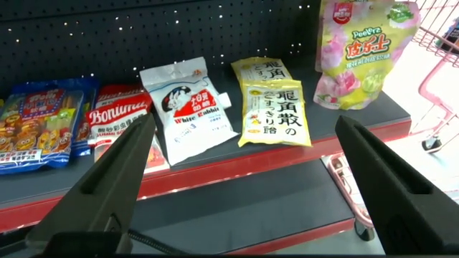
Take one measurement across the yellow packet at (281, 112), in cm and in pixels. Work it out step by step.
True size ≈ 12.2 cm
Endpoints: (243, 113), (304, 112)
Size in the image = √((304 - 243)² + (113 - 112)²) = 61 px
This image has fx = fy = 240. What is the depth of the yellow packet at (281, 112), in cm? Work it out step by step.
Depth = focal length × true size / size in the image = 240 × 12.2 / 61 = 48.0 cm
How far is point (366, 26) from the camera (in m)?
0.42
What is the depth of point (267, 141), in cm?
42.2
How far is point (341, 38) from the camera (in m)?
0.42
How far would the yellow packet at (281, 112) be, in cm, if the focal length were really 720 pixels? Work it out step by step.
Depth = focal length × true size / size in the image = 720 × 12.2 / 61 = 144.0 cm
